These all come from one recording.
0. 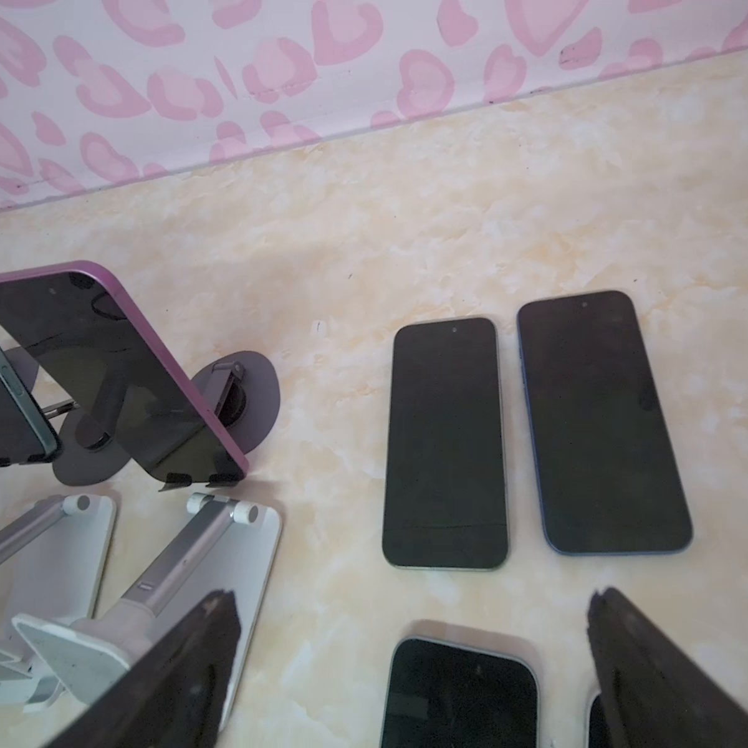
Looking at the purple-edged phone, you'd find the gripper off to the right in this shot.
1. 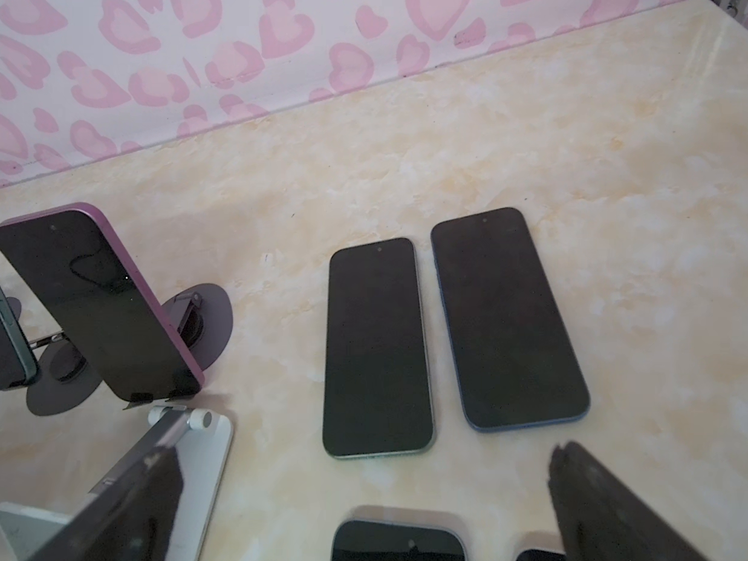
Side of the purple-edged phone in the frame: left.
